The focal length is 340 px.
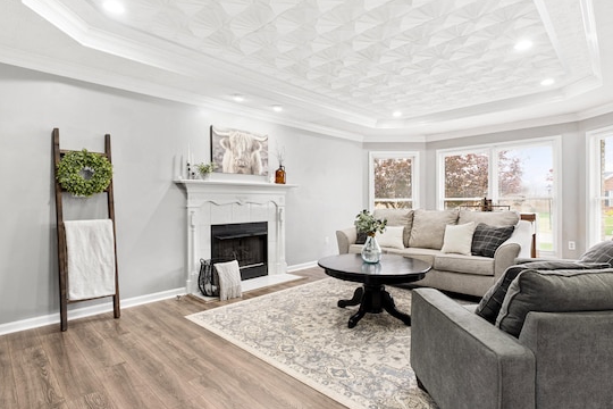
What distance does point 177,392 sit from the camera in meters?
1.99

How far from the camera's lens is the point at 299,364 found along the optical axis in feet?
7.54

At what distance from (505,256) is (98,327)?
3.99 meters

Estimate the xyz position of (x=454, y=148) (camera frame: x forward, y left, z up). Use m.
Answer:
(6.28, -2.76, 1.04)

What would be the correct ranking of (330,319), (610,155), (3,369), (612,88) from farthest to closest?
(610,155) → (612,88) → (330,319) → (3,369)

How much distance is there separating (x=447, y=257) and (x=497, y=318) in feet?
8.35

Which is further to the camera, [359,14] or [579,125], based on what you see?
[579,125]

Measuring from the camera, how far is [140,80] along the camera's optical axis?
3.71m

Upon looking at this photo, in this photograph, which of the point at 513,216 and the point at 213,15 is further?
the point at 513,216

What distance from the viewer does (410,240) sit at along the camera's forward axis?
473 cm

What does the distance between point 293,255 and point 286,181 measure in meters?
1.18

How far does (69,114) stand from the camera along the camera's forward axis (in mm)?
3311

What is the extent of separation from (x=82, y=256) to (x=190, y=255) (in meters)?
1.15

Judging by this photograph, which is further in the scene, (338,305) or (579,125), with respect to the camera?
(579,125)

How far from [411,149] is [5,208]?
6043mm

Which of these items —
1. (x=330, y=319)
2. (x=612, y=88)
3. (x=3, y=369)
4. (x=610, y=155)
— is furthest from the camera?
(x=610, y=155)

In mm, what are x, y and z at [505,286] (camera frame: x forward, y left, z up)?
(1546, -921, -381)

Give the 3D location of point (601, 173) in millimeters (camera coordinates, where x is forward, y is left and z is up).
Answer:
(4781, -4215, 446)

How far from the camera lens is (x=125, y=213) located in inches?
143

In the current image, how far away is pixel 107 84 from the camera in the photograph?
353 centimetres

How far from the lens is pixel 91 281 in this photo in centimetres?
320

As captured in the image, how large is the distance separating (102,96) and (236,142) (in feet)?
5.25

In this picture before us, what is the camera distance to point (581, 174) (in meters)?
4.95
